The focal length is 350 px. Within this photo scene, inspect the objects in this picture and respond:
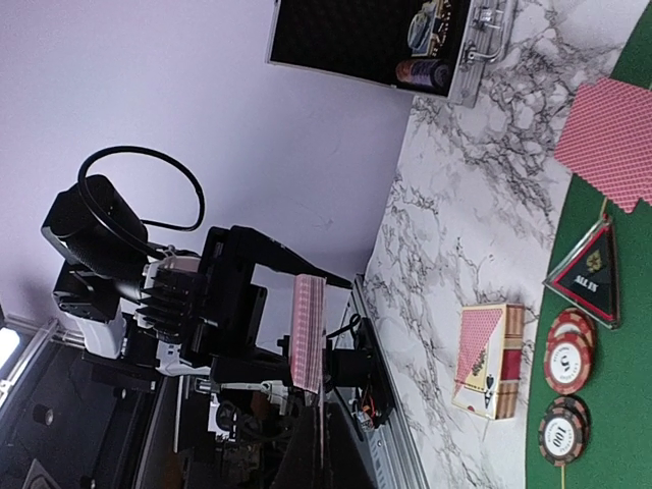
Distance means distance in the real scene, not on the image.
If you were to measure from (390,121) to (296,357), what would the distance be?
50.4 cm

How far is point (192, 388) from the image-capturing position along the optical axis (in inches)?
37.88

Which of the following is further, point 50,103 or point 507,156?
point 50,103

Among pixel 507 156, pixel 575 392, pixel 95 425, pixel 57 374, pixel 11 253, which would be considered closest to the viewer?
pixel 575 392

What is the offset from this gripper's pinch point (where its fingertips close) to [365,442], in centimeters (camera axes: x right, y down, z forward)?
(7.6, 27.6, 41.4)

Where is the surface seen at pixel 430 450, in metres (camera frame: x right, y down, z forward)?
(0.122, 0.226, 0.322)

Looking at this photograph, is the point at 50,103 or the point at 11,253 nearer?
the point at 50,103

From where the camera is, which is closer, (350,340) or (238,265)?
(238,265)

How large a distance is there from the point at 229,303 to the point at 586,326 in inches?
9.25

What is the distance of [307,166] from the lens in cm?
60.7

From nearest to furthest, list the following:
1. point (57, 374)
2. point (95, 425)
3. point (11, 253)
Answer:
point (11, 253), point (57, 374), point (95, 425)

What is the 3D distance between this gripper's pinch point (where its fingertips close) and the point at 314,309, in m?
0.09

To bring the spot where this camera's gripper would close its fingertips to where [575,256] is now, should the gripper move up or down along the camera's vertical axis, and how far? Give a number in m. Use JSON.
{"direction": "up", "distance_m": 0.042}

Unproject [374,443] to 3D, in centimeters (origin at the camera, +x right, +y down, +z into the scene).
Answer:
(8.6, 30.8, 47.2)

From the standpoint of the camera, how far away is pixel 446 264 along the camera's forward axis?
37.2 cm

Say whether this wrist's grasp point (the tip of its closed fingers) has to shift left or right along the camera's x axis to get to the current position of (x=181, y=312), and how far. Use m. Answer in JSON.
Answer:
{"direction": "left", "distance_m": 0.063}

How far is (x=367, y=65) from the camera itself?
19.57 inches

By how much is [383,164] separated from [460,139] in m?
0.25

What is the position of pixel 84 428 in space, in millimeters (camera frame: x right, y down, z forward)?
(-2684, 2139, 3019)

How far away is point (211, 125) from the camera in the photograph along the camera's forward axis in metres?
0.56

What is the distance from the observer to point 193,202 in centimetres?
61.1

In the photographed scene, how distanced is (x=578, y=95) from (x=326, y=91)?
42.5 cm

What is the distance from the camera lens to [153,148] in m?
0.56

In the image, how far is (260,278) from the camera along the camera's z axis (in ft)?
2.30

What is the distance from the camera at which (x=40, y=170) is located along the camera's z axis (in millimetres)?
543

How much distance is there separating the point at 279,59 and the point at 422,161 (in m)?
0.25

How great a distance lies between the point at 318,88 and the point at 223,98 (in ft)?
0.52
